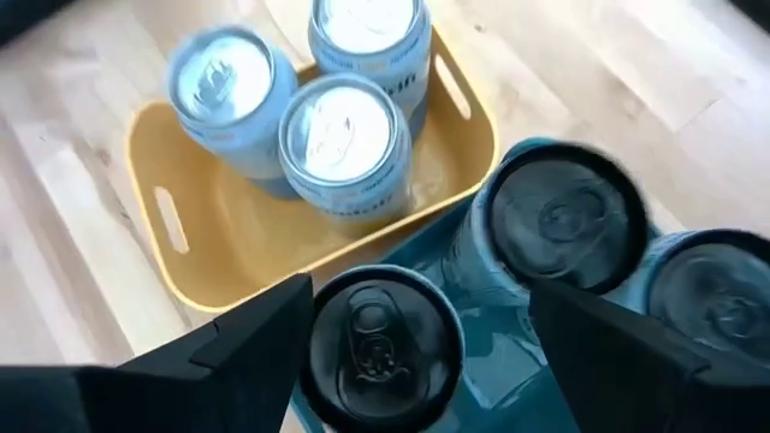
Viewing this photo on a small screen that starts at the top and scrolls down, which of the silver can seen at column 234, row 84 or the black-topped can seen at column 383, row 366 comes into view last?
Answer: the black-topped can
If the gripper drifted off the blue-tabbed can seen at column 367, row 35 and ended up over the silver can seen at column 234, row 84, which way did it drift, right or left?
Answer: left
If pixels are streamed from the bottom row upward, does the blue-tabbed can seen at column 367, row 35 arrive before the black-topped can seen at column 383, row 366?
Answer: no
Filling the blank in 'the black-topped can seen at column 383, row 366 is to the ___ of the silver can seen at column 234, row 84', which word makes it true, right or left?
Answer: right
